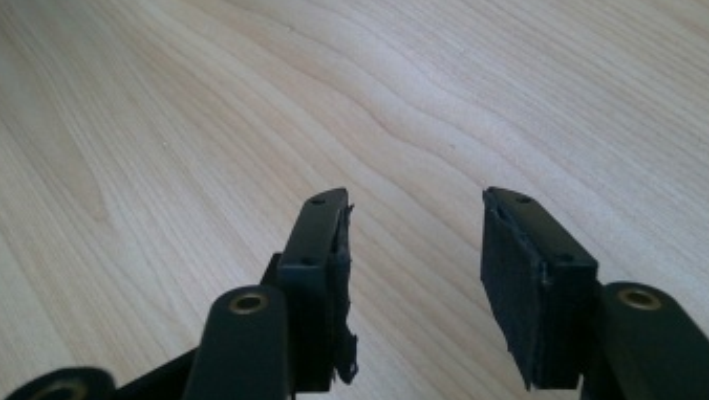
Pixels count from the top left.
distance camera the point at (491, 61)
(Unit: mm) approx. 177 mm
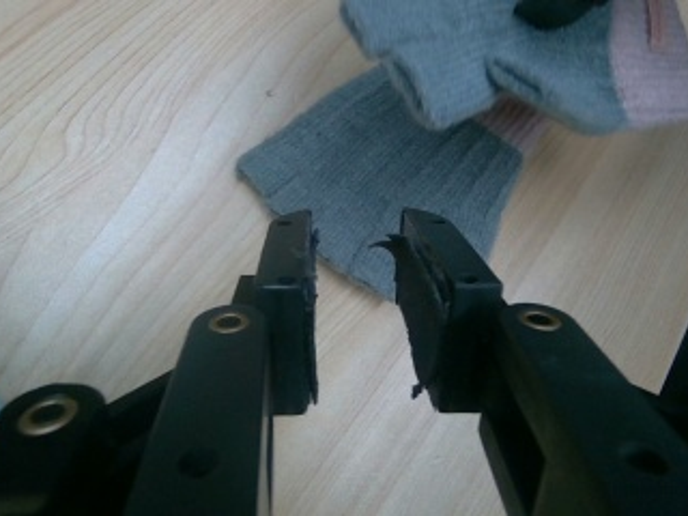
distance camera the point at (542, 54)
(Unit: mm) approx. 163 mm
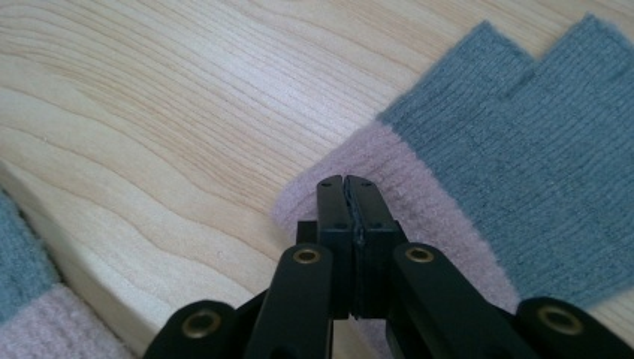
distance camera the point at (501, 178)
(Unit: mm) approx. 106 mm
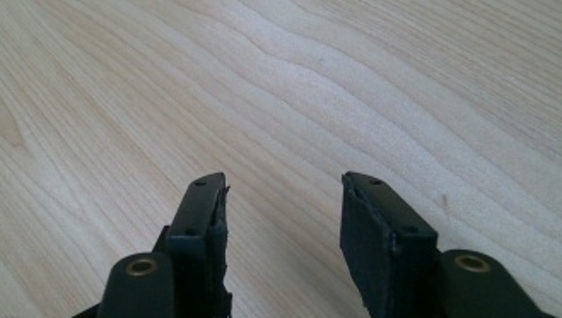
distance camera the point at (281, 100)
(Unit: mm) approx. 160 mm
